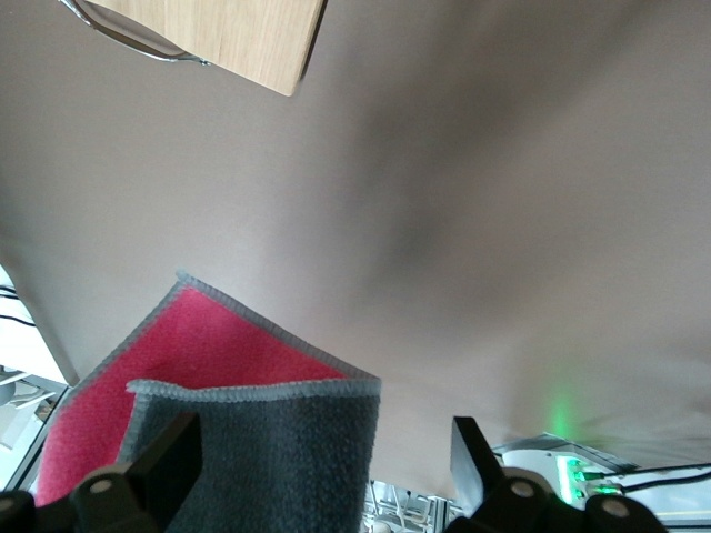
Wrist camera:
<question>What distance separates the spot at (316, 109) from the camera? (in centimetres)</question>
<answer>~32.3 cm</answer>
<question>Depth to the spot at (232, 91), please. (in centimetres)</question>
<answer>~32.5 cm</answer>
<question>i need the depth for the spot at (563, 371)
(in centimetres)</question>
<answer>~56.5 cm</answer>
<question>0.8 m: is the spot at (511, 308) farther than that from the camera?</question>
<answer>No</answer>
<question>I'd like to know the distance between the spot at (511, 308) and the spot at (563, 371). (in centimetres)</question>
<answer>~16.3 cm</answer>
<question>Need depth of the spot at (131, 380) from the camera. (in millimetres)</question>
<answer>~173 mm</answer>
